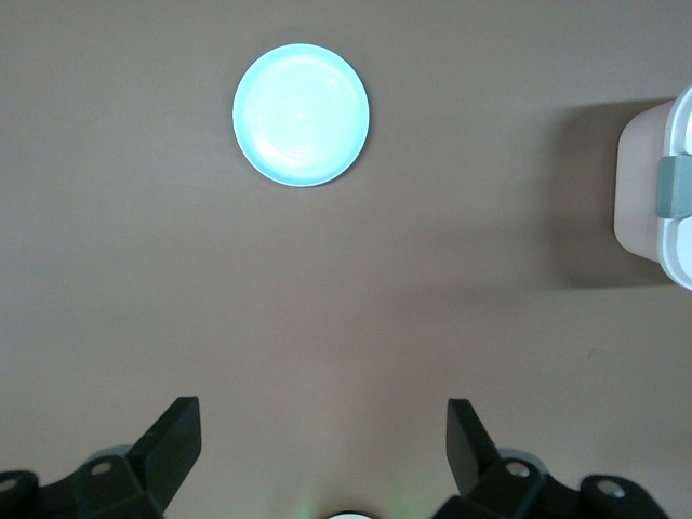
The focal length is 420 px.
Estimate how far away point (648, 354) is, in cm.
62.3
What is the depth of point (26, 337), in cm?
65.7
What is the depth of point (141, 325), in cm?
64.6
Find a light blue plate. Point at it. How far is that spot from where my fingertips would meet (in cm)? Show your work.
Where the fingertips would meet: at (323, 422), depth: about 16.4 cm
Light blue plate: at (301, 110), depth: about 56.9 cm
Ahead = object depth - fingertip depth = 56.9 - 16.4 = 40.5 cm
Right of the fingertips: about -5.6 cm
Down from the fingertips: about -27.1 cm
Distance = sqrt(ahead^2 + right^2 + down^2) = sqrt(40.5^2 + (-5.6)^2 + (-27.1)^2) = 49.1 cm
